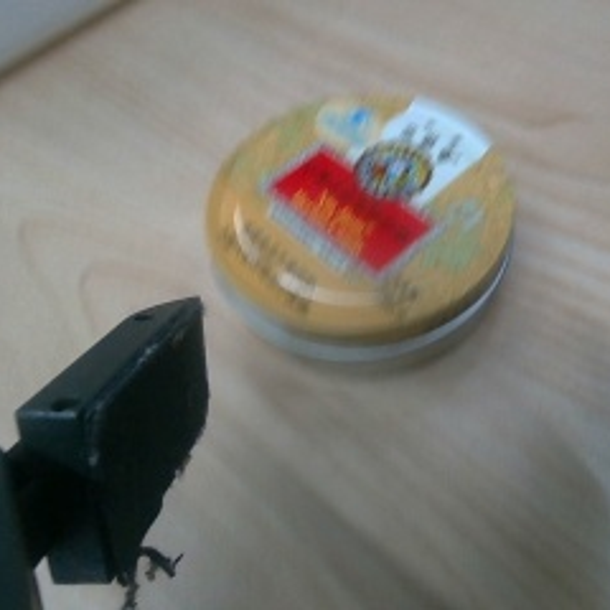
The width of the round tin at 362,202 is 6.6 cm.
